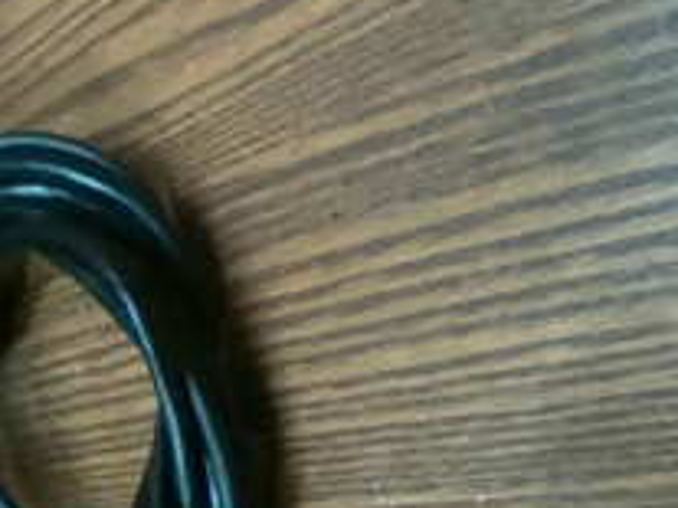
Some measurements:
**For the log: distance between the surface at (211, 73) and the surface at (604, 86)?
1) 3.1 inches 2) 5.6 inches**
1

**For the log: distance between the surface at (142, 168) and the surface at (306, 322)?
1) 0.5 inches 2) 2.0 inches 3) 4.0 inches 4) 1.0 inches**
2

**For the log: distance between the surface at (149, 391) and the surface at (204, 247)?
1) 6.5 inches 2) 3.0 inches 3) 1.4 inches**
3

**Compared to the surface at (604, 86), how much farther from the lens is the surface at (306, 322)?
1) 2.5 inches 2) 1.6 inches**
2

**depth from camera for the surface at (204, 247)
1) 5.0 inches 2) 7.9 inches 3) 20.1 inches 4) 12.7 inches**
2

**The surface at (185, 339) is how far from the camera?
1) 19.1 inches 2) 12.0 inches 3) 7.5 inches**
3

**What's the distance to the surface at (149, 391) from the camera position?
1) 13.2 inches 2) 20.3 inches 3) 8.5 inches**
3

